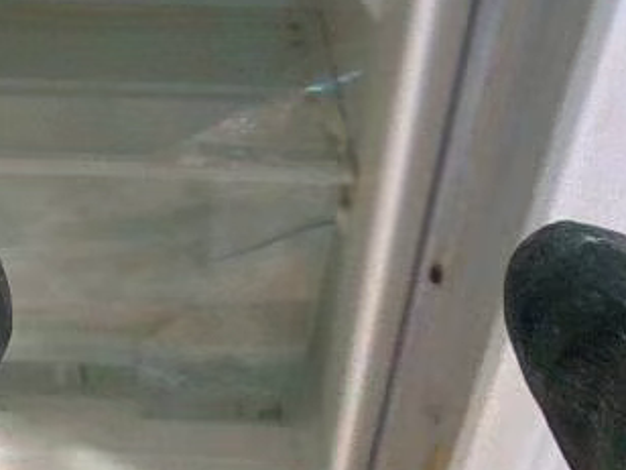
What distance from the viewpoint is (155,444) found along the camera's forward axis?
0.59 metres

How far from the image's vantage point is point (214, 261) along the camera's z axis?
515 millimetres

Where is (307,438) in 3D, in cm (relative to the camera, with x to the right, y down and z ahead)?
(-0.5, 14.6, 59.9)

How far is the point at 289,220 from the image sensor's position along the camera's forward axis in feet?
1.63

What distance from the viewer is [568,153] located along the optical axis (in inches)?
11.85

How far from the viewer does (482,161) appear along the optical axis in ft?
1.14

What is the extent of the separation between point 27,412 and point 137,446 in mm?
87

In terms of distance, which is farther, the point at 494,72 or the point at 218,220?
the point at 218,220

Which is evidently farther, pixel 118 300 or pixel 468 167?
pixel 118 300

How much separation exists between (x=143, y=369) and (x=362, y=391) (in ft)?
0.61

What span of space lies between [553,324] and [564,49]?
0.747ft

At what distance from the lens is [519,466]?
34.2 centimetres

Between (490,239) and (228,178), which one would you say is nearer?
(490,239)

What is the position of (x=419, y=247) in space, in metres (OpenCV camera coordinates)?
(0.047, 0.005, 0.382)

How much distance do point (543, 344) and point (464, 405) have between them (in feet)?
1.04

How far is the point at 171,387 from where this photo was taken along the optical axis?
59.2 cm

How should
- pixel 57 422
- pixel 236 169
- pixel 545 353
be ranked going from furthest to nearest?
pixel 57 422, pixel 236 169, pixel 545 353

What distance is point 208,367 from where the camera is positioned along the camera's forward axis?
22.79 inches

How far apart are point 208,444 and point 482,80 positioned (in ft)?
1.20

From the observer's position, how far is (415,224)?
38.0 centimetres

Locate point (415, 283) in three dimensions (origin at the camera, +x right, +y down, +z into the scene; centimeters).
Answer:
(4.7, 2.2, 39.1)

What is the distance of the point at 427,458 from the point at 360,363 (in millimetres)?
60

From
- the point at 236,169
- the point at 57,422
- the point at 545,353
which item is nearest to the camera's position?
the point at 545,353
